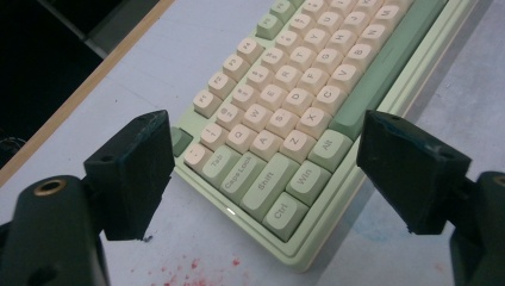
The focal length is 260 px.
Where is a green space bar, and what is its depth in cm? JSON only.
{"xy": [368, 92], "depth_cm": 15.7}
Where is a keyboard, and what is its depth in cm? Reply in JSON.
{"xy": [335, 57], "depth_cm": 17.8}
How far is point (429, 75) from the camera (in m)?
0.171
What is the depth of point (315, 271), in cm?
14.7
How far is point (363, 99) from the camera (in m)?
0.156
